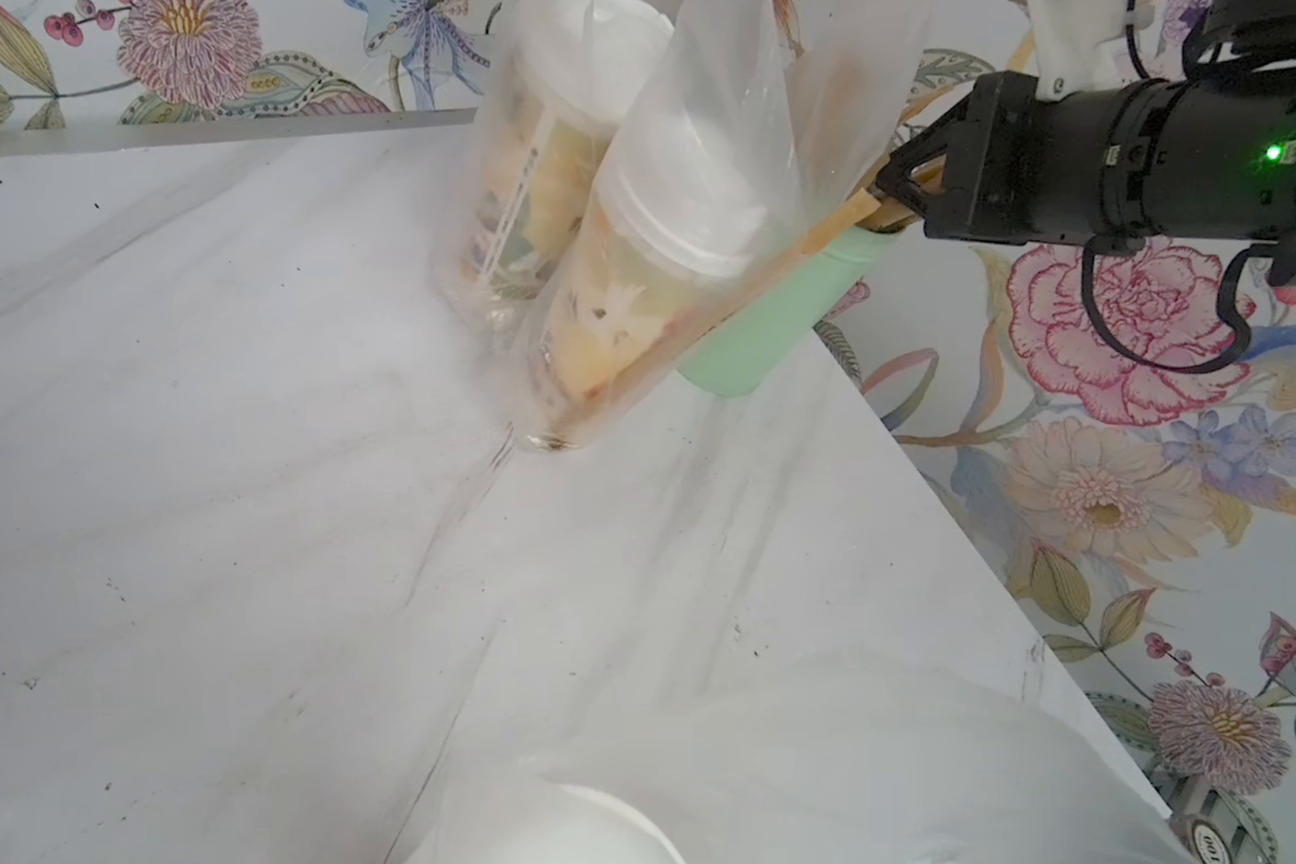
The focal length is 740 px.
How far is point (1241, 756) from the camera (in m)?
0.567
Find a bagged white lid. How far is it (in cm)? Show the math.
Position in the image: (680, 197)
Opposite edges: (613, 146), (760, 233)
Apparent span = √((760 − 613)² + (233 − 146)²) = 171 px
Actual span ≈ 7.3 cm
Distance = focal length × actual span / apparent span = 740 × 7.3 / 171 = 31.6 cm
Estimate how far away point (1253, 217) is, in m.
0.261
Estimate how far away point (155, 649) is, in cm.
33.2
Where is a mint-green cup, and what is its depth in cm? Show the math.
Position in the image: (746, 347)
Opposite edges: (703, 389), (863, 229)
Apparent span = √((863 − 703)² + (389 − 229)²) = 226 px
Actual span ≈ 14.7 cm
Distance = focal length × actual span / apparent span = 740 × 14.7 / 226 = 48.1 cm
